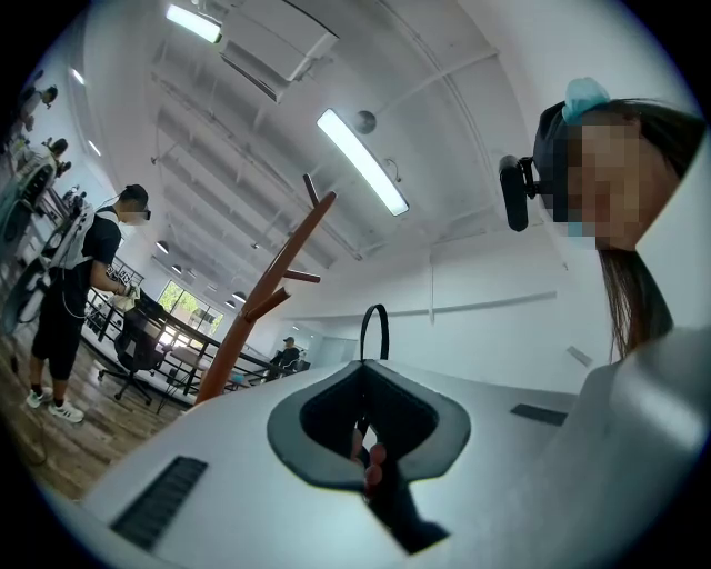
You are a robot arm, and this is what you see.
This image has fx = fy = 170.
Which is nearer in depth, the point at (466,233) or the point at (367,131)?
That would be the point at (367,131).
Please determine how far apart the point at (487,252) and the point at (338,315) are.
About 7.6 ft.
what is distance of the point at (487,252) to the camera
It's 5.6 ft away.
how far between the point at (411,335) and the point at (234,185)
Close to 13.0 ft.
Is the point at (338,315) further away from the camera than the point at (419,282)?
yes
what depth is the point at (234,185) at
Looks like 8.4 ft.
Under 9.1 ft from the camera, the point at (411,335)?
yes
